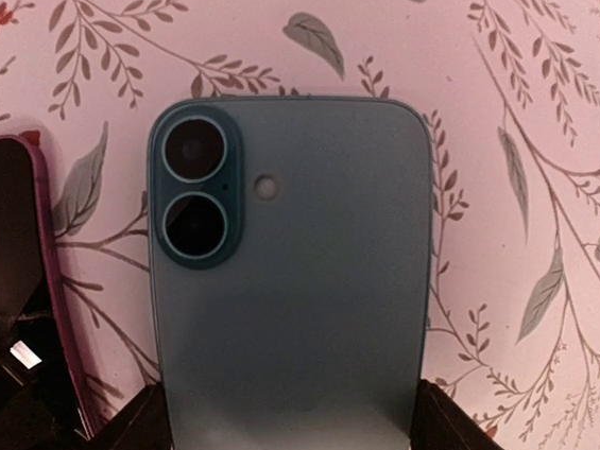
[request] Give me the depth of the teal phone located at (292, 293).
[reply] That's 8.6 cm.
[request] How far from the camera would you say the spot at (123, 90) is?
[reply] About 8.7 cm from the camera.
[request] Where along the depth axis is the spot at (67, 244), counting from the camera?
[reply] It's roughly 8.7 cm from the lens.
[request] Depth order question: does the spot at (174, 290) come after the spot at (487, 290) going away from the camera? Return a boolean.
[reply] false
[request] Work out which of the spot at (530, 150) and the spot at (26, 429) is closer to the camera.
[reply] I'd say the spot at (26, 429).
[request] What's the camera depth reading for the spot at (154, 187)?
[reply] Looks like 8.1 cm.
[request] How far are the spot at (123, 90) and the spot at (67, 244) from each other?
[reply] My estimate is 4.6 cm.
